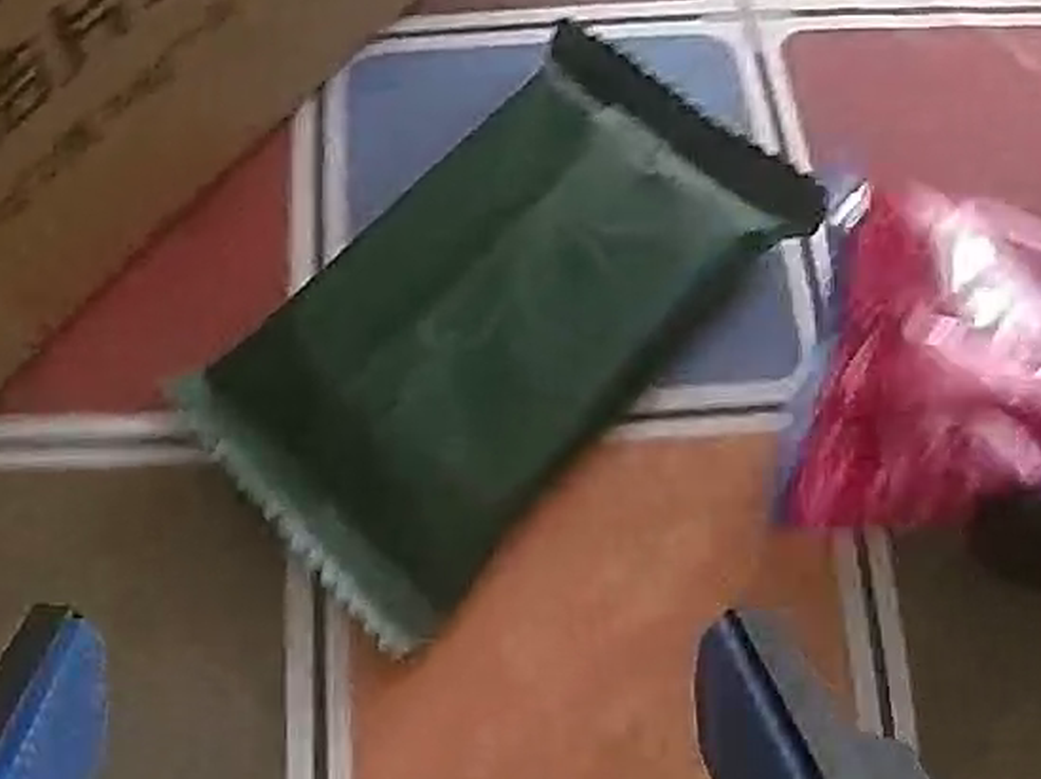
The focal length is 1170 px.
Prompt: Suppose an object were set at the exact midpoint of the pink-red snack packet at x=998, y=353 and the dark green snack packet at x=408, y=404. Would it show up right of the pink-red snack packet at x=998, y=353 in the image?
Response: No.

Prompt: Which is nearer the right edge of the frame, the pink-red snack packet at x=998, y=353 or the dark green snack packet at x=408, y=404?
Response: The pink-red snack packet.

